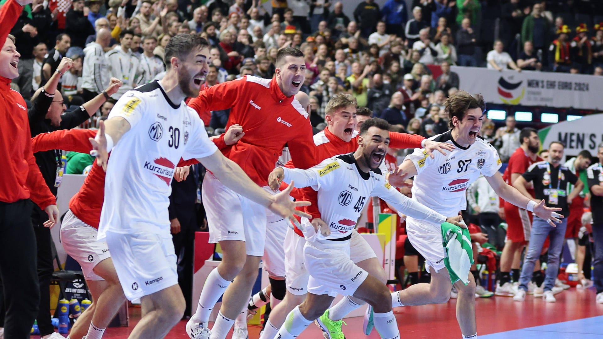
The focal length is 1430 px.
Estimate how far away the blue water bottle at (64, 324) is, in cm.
1583.6
